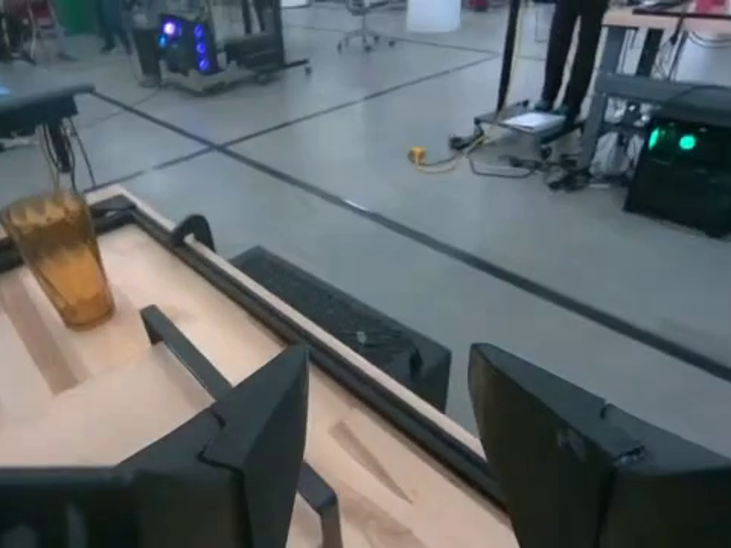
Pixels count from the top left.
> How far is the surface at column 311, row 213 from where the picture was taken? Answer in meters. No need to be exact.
2.6 metres
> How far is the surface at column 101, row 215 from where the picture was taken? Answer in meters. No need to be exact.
0.8 metres
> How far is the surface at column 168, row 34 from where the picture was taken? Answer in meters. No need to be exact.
4.4 metres
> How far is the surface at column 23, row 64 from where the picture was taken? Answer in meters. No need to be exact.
1.2 metres
